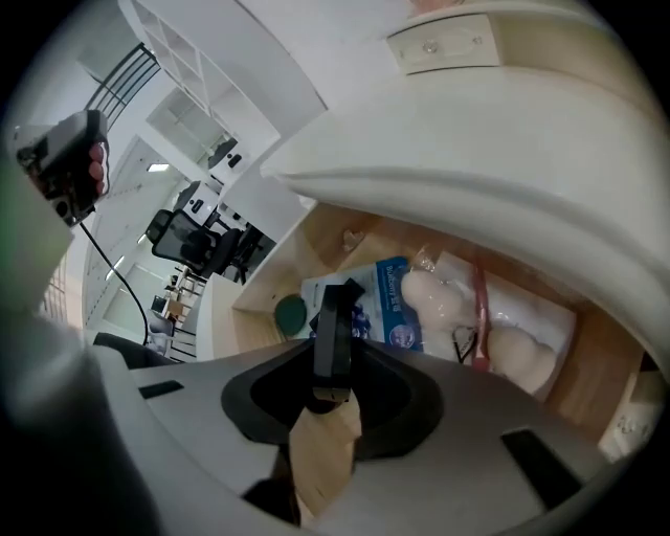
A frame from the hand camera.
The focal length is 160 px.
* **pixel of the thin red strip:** 479,315
